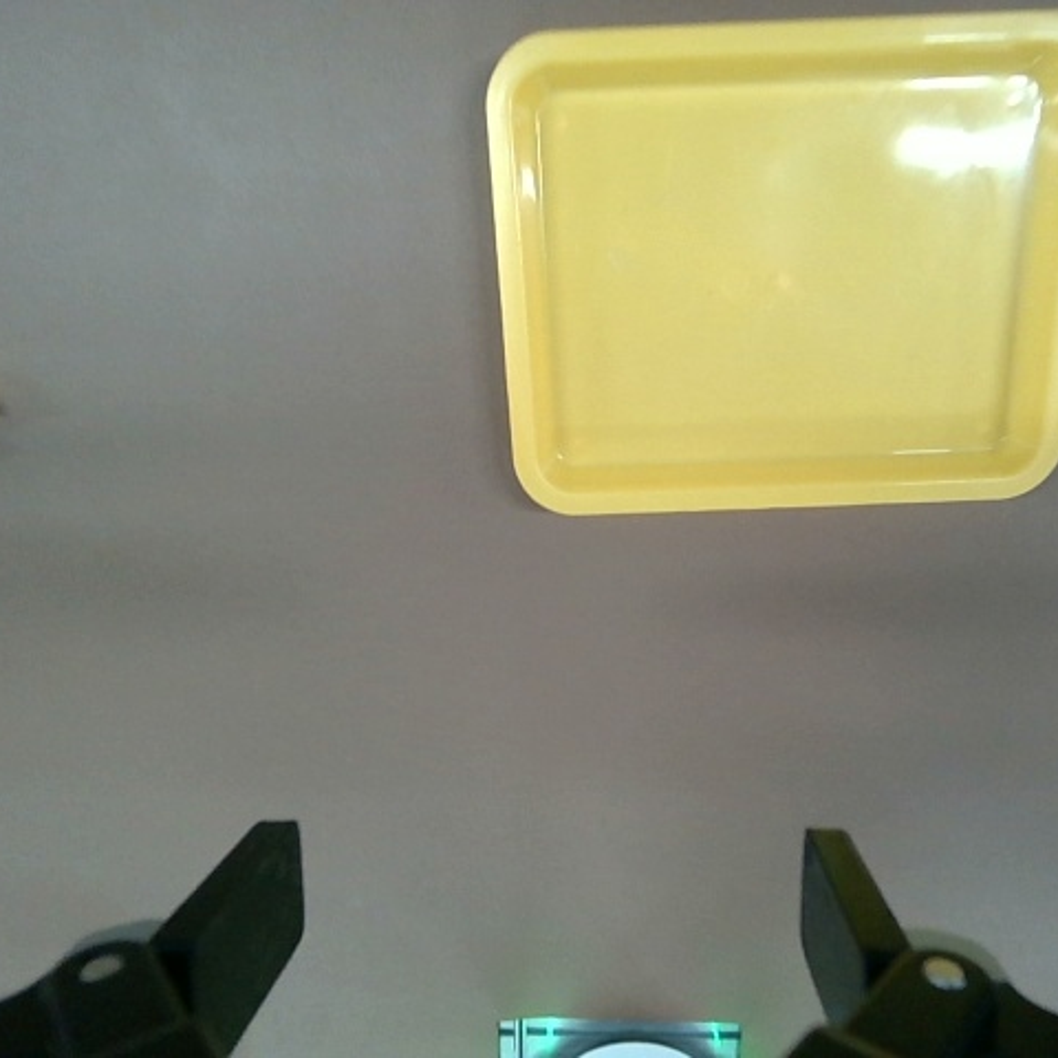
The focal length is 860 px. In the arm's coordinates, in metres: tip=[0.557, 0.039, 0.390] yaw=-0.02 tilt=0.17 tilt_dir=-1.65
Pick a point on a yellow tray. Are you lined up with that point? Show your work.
Yellow tray: at (794, 243)
Going straight down, the gripper lands at: (599, 451)
Error right in the image ≈ 0.118 m
Error up in the image ≈ 0.125 m
Image right, in the arm's axes = (cos(yaw), sin(yaw)) = (cos(-0.02), sin(-0.02)) = (1.000, -0.020)
Image up, in the arm's axes = (-sin(yaw), cos(yaw)) = (0.020, 1.000)
Move = error right · image right + error up · image up = 0.118 · (1.000, -0.020) + 0.125 · (0.020, 1.000) = (0.120, 0.123) m
New position = tip + move = (0.557, 0.039) + (0.120, 0.123) = (0.677, 0.162) m
Distance to move = √(0.120² + 0.123²) = 0.172 m
Lined up (within 0.02 m)? 0.172 ≥ 0.02, so no
